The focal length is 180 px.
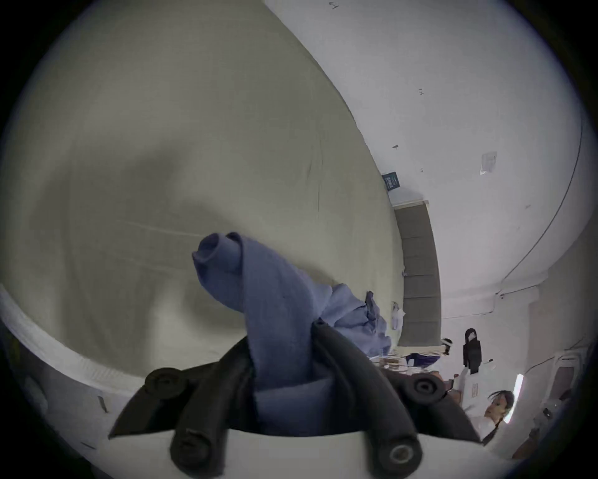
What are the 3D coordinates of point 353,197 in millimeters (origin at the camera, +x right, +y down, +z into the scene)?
(169, -134, 524)

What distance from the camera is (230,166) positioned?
18.3cm

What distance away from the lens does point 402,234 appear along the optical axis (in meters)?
1.258

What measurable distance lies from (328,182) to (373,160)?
37.98 inches

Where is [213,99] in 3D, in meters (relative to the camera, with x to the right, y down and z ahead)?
(-0.109, -0.179, 0.161)

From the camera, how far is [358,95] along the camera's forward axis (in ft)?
2.453

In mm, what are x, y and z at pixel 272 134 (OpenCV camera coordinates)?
(-43, -168, 246)

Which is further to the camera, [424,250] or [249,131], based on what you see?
[424,250]

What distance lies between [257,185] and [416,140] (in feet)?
4.061

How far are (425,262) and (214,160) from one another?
1352 millimetres

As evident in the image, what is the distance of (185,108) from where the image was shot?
0.441 feet

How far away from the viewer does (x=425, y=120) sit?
2.433ft

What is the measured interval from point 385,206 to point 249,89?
105.1 cm

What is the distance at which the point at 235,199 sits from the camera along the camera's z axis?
0.187 meters

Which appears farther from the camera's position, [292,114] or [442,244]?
[442,244]

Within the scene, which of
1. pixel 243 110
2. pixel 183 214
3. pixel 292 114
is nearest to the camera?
pixel 183 214

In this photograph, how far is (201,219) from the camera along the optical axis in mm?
153

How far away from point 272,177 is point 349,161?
0.432m

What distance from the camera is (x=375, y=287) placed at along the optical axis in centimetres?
58.9

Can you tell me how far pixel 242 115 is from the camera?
0.199 meters

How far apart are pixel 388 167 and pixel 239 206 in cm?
132.4

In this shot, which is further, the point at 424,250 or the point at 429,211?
the point at 429,211

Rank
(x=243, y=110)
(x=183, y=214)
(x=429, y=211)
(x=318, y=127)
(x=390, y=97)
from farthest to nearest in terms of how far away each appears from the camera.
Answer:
(x=429, y=211) → (x=390, y=97) → (x=318, y=127) → (x=243, y=110) → (x=183, y=214)
